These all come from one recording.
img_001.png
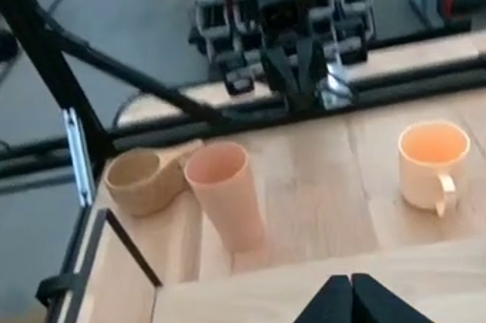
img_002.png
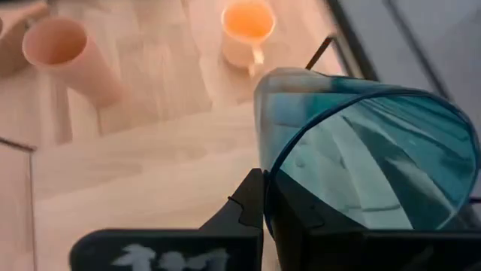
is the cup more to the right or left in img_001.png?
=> Right
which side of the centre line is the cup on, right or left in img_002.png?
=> Left
